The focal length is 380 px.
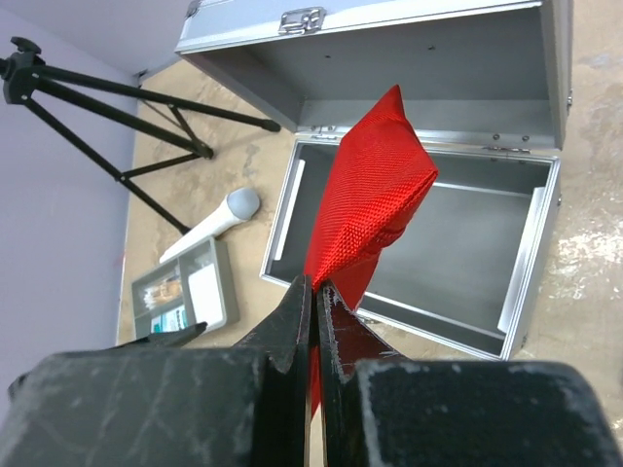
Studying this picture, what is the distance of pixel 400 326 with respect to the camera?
32.4 centimetres

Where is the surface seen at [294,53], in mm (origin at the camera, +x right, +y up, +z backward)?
(-21, 153, -314)

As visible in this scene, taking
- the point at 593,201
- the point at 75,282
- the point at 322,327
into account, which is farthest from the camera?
the point at 75,282

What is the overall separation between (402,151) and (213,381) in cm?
12.6

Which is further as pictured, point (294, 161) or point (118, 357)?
point (294, 161)

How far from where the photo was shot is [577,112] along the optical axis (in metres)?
0.374

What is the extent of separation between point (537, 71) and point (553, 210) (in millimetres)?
121

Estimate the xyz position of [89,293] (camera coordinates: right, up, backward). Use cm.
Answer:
(-47.3, -11.1, -77.9)

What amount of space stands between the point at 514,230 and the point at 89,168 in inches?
31.95

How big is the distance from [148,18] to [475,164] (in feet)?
2.280

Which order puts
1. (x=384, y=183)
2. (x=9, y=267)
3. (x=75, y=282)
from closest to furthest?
(x=384, y=183)
(x=9, y=267)
(x=75, y=282)

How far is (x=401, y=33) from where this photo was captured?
0.812 feet

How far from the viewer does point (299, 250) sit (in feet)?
1.463

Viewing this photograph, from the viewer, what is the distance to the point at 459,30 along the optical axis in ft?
0.748

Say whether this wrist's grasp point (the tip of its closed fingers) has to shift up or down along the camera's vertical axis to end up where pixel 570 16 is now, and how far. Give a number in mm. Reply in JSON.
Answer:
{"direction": "up", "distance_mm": 131}

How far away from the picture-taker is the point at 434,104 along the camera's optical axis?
328 millimetres

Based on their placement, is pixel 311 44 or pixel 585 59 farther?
pixel 585 59

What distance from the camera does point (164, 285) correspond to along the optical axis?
687 millimetres

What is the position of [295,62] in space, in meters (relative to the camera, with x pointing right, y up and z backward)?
(-0.021, 0.153, -0.330)

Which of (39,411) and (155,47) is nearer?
(39,411)

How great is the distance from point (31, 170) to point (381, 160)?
810mm

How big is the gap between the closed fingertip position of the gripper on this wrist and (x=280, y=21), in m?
0.164

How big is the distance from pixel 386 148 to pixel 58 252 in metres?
0.799

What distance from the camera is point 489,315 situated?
0.393 meters

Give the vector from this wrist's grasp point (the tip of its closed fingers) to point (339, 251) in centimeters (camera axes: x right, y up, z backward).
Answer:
(0.8, 1.4, 2.2)

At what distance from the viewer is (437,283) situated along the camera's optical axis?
427 millimetres

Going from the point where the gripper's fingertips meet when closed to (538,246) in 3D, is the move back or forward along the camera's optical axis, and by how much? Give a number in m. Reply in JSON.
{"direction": "forward", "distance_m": 0.126}
